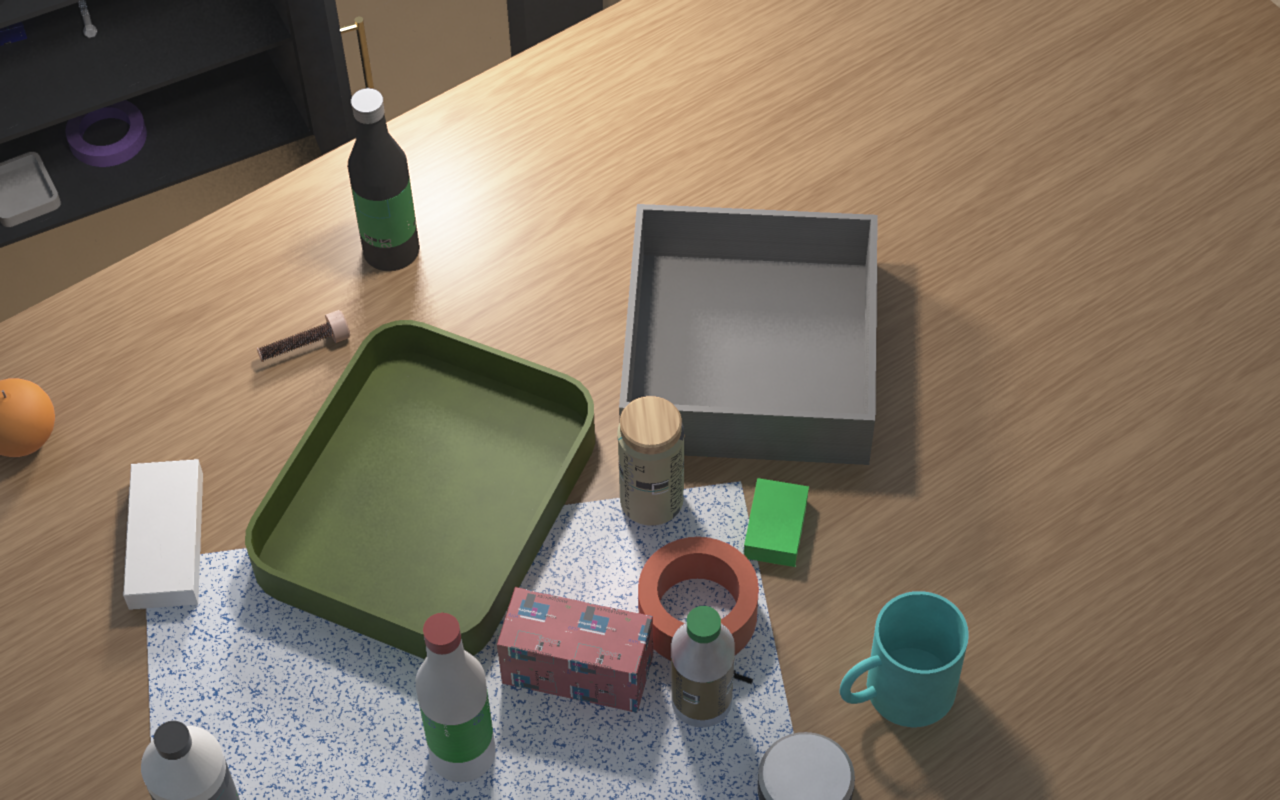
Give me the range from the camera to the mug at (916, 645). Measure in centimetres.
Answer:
The distance from the camera to the mug at (916, 645) is 211 centimetres.
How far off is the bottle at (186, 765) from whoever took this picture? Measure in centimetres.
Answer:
By my estimate, the bottle at (186, 765) is 190 centimetres from the camera.
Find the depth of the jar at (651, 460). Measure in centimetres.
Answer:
The jar at (651, 460) appears at a camera distance of 209 centimetres.
